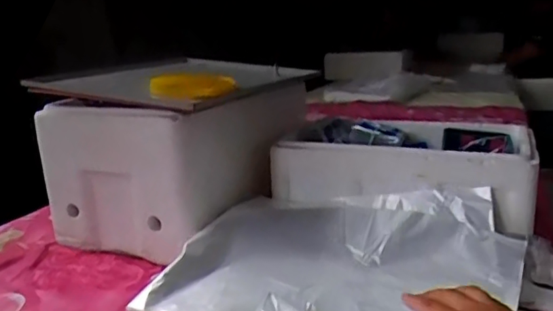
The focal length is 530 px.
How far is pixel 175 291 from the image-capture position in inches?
25.28

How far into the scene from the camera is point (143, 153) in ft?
2.34

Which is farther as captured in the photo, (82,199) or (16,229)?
(16,229)

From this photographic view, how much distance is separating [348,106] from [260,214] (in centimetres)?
117.7

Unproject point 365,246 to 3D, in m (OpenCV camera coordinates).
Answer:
(0.120, 0.123, 0.717)

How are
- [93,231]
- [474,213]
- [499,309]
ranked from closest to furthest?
1. [499,309]
2. [474,213]
3. [93,231]

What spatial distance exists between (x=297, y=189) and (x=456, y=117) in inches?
55.57

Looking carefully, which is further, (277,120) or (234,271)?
(277,120)

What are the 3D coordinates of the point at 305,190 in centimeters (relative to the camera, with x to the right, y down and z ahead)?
(4.4, 5.3, 81.6)

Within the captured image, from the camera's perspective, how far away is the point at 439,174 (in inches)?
30.08

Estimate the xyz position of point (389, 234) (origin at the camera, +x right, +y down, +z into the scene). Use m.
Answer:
(0.151, 0.106, 0.713)

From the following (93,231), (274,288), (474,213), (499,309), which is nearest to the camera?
(499,309)

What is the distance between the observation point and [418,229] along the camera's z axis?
28.46 inches

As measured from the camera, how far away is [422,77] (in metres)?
2.63

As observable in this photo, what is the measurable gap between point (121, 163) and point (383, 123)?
1.466 ft

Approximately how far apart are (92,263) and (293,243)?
312mm

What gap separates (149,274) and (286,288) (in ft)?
0.73

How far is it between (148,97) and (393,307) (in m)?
0.44

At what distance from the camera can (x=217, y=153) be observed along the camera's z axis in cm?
76.5

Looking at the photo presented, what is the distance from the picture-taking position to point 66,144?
75.9 centimetres

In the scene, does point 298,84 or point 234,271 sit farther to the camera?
point 298,84

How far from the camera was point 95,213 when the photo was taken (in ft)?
2.60

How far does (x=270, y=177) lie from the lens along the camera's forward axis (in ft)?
2.76
